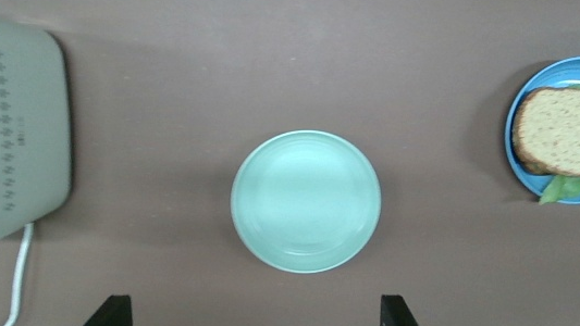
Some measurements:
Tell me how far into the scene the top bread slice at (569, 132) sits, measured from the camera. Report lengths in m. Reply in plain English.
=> Looking through the camera, the top bread slice at (569, 132) is about 0.530 m away.
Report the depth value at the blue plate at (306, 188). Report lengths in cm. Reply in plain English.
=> The camera is separated from the blue plate at (306, 188) by 58.5 cm.
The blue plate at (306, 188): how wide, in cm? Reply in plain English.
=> Edge to edge, the blue plate at (306, 188) spans 20.3 cm.
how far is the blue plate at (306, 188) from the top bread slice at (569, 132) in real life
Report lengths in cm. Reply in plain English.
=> The top bread slice at (569, 132) and the blue plate at (306, 188) are 34.5 cm apart.
